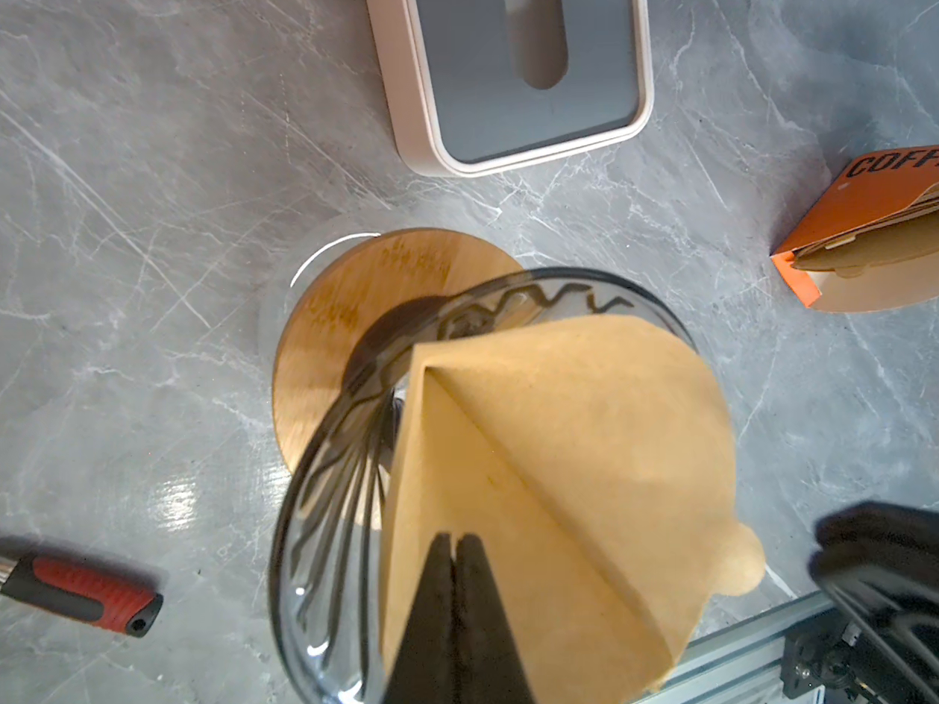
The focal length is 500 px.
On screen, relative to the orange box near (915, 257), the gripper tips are lower.
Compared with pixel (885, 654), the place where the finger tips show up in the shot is higher.
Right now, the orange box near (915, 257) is 16 in from the gripper tips.
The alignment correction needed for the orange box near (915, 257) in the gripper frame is 12 in right and 2 in down.
